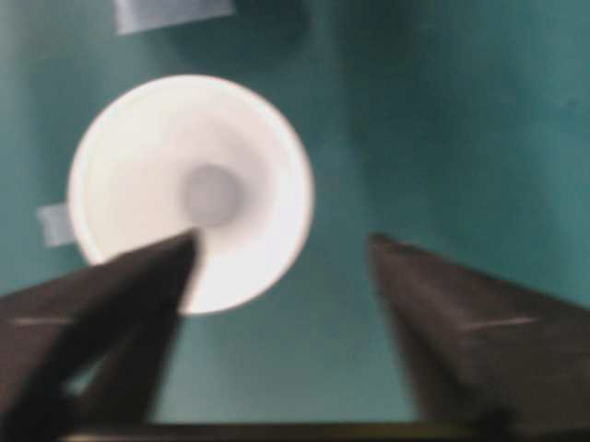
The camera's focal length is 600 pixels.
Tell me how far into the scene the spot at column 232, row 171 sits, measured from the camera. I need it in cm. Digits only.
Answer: 26.4
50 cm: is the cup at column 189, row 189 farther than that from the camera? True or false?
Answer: false
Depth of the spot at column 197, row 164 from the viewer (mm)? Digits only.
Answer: 262
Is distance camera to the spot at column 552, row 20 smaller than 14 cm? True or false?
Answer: false
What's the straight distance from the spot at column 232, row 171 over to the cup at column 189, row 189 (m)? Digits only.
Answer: 0.021
